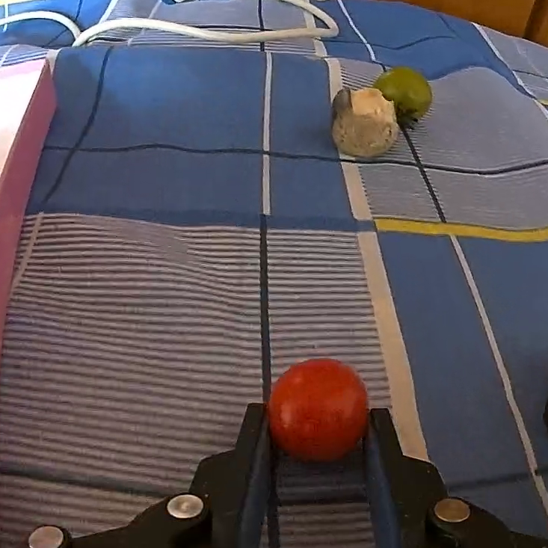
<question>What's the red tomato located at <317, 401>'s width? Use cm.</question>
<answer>2.5 cm</answer>
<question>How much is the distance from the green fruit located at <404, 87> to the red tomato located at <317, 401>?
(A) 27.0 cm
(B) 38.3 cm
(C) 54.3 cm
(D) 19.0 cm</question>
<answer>D</answer>
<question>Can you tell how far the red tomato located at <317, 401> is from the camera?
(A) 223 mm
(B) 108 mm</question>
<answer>B</answer>
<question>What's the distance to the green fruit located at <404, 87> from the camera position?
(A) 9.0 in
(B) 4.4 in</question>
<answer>A</answer>
